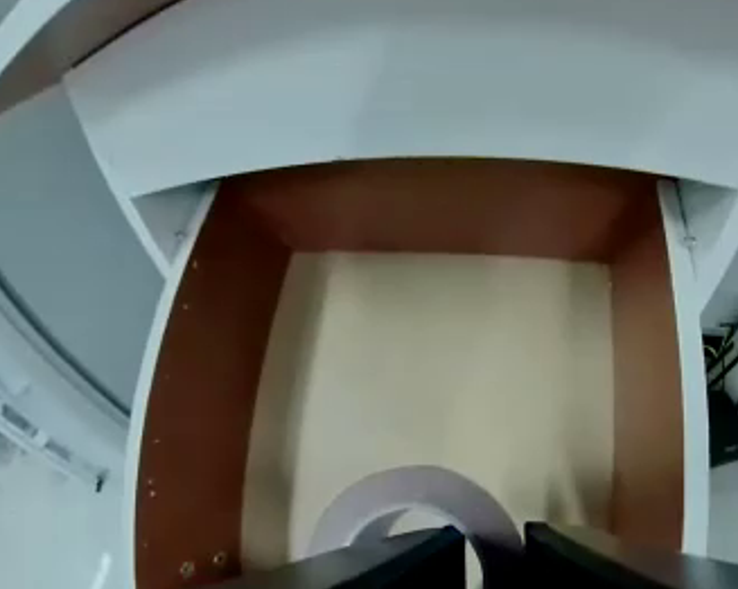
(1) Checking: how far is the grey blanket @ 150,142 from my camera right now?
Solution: The camera can't see the grey blanket from here.
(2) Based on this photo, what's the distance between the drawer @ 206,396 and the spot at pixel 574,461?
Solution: The real-world distance between the drawer @ 206,396 and the spot at pixel 574,461 is approximately 24.1 cm.
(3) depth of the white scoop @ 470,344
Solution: I can't tell, because I don't see any white scoop.
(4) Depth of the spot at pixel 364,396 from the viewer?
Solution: The distance from the camera to the spot at pixel 364,396 is 23.7 cm.
